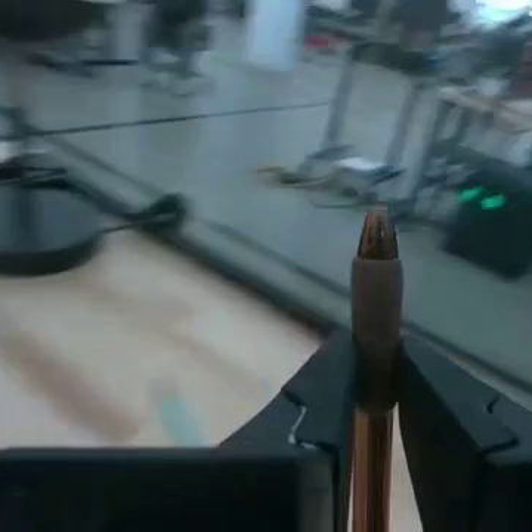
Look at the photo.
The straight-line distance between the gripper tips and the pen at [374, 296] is 18 mm.
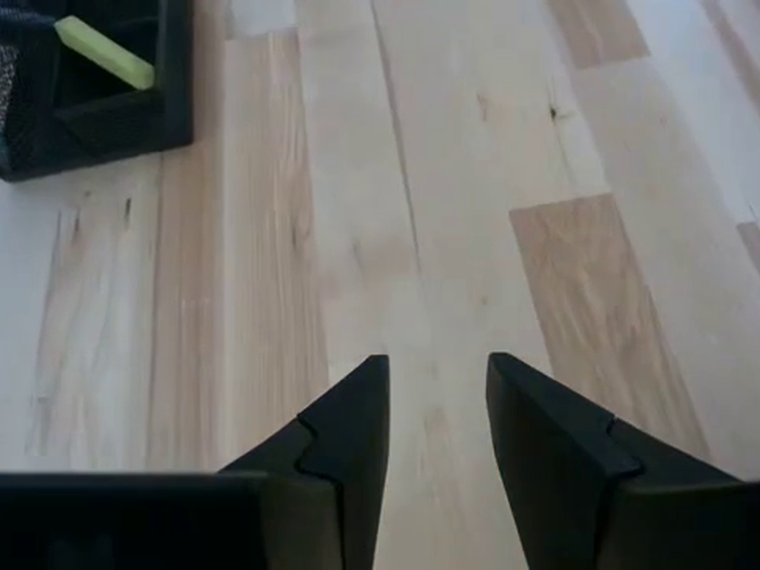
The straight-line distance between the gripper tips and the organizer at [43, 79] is 246 mm.
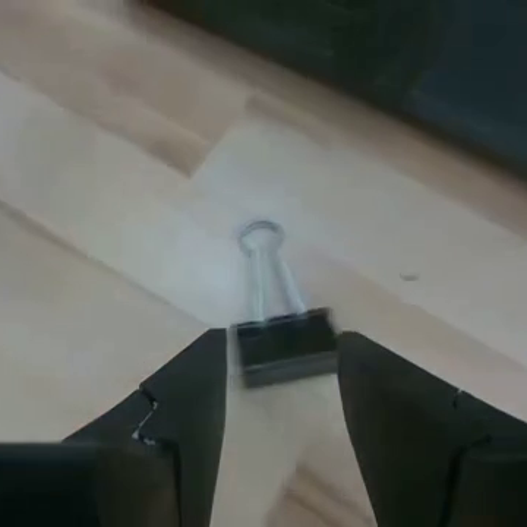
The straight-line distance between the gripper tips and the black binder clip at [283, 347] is 42 mm.
